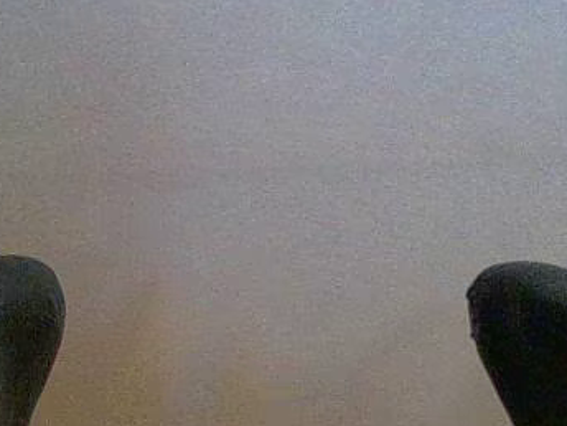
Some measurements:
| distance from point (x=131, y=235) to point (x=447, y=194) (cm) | 19 |
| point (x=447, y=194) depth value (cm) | 41 |
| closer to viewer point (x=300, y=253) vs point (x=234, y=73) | point (x=234, y=73) |
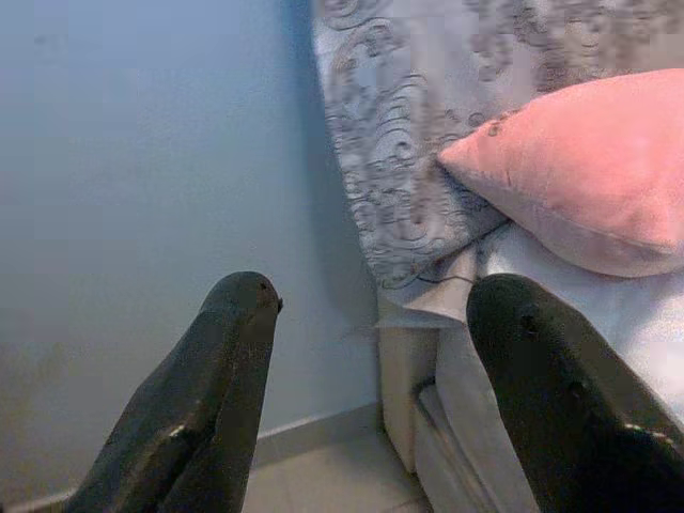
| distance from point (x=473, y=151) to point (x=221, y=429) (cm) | 46 |
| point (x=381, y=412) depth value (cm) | 90 |
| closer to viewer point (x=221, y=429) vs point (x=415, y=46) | point (x=221, y=429) |
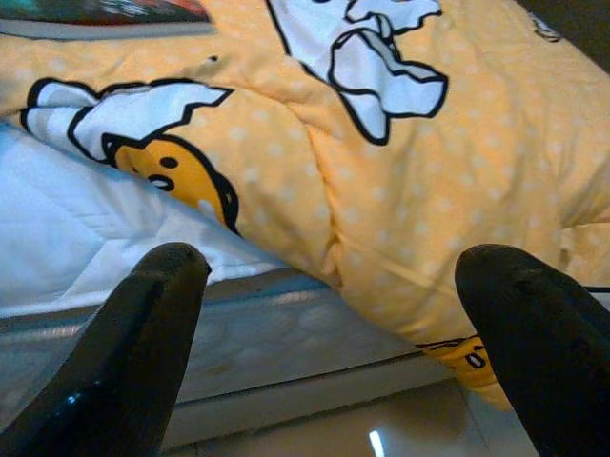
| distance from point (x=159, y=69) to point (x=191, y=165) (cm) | 11 |
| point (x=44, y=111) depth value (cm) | 27 |
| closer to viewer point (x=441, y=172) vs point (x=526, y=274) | point (x=526, y=274) |
